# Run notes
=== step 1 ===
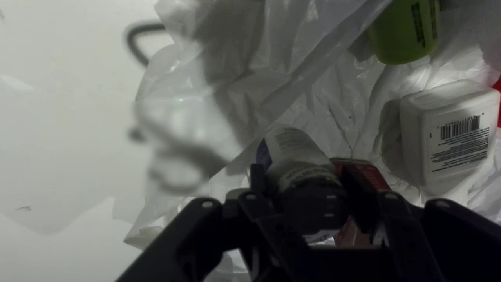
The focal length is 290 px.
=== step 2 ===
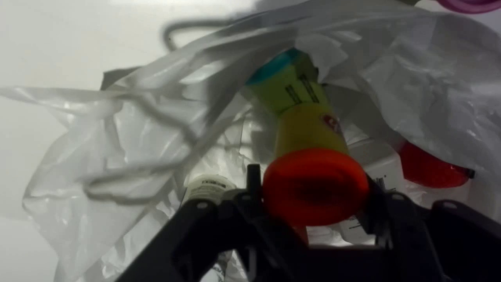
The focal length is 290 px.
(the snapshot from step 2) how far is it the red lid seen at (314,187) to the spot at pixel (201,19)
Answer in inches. 5.2 in
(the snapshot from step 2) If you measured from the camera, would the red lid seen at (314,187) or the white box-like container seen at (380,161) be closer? the red lid
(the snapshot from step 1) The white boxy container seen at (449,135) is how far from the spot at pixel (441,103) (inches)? 0.9 in
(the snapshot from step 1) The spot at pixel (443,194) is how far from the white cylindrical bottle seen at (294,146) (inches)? 6.0 in
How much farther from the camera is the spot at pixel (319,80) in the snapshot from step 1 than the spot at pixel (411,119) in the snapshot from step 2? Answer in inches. 2.4 in
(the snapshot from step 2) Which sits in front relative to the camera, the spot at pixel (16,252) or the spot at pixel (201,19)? the spot at pixel (201,19)
